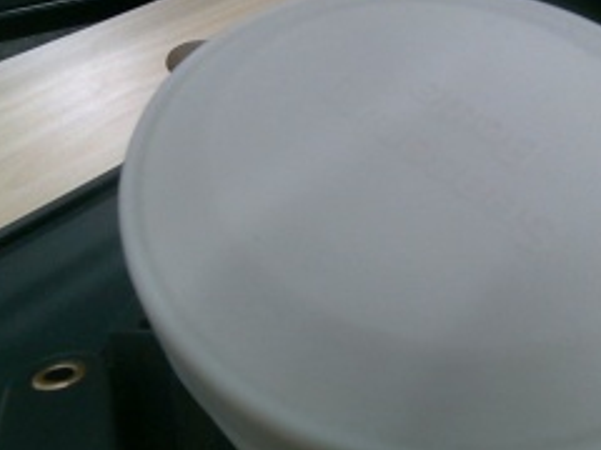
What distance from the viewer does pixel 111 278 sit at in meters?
0.291

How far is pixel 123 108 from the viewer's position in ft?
1.218

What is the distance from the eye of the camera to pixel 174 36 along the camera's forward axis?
16.46 inches

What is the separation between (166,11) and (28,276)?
0.247 metres

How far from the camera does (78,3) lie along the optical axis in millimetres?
847

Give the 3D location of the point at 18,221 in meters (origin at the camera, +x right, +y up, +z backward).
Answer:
(-0.151, 0.002, -0.302)

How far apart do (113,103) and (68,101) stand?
29 millimetres

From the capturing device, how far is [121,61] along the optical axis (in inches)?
15.70

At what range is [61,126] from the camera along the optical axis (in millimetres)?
360

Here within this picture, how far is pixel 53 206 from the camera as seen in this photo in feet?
1.008

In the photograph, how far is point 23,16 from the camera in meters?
0.825

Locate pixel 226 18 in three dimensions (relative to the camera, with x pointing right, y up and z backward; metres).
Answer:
(-0.058, 0.163, -0.435)

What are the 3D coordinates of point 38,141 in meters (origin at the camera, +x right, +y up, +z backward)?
(-0.163, 0.052, -0.351)

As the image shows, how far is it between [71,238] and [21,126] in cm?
10.4

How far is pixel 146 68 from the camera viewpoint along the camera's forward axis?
0.395m
